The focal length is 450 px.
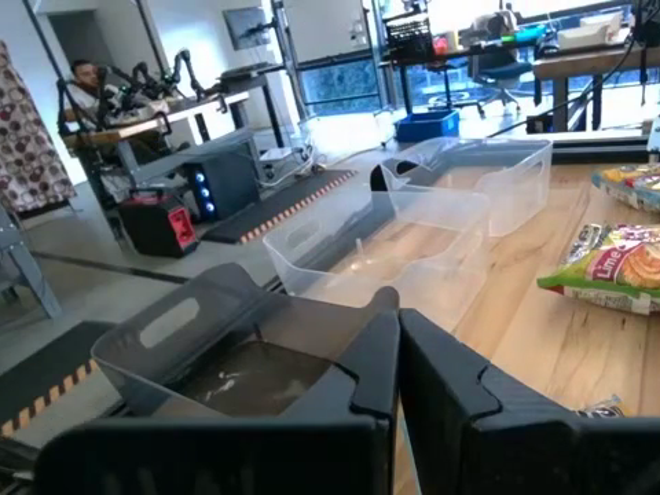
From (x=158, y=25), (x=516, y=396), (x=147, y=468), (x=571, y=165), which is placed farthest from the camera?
(x=158, y=25)

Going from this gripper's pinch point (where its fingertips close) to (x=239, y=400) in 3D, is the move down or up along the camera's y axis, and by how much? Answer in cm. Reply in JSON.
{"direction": "down", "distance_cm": 10.6}

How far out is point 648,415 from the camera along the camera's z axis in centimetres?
25.9

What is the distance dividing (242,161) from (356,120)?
1.417 meters

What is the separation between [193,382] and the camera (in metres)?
0.395

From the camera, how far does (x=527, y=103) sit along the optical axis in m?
3.537

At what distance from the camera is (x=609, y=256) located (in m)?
0.350

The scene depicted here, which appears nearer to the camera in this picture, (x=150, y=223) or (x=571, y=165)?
(x=571, y=165)

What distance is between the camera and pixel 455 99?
12.444 feet

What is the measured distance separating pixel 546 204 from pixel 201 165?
104.12 inches

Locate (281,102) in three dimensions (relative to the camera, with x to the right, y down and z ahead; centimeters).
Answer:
(-37.8, -113.7, 352.2)

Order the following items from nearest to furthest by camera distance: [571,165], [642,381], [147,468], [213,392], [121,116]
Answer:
[147,468]
[642,381]
[213,392]
[571,165]
[121,116]

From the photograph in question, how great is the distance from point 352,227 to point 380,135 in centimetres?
338.9

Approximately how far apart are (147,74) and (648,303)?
2999mm

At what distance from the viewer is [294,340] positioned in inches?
16.67

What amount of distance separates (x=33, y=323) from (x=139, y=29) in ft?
8.326

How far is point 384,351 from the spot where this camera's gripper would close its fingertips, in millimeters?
30

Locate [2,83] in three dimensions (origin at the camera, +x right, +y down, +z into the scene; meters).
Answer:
(-2.054, -1.031, 2.884)

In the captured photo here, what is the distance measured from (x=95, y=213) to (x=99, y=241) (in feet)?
3.381

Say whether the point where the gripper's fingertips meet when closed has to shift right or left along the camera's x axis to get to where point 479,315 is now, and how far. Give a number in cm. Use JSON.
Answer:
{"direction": "right", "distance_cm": 12.0}

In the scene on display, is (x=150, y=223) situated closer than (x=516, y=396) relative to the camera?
No

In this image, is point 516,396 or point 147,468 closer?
point 147,468

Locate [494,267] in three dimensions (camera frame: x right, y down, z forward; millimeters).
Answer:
(176, 21, 467)

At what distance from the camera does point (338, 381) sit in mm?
68

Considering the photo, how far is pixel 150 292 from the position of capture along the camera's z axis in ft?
7.893

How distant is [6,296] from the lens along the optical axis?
2.860 m

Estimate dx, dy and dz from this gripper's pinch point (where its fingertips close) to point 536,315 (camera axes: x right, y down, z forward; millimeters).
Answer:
(162, 38, 264)
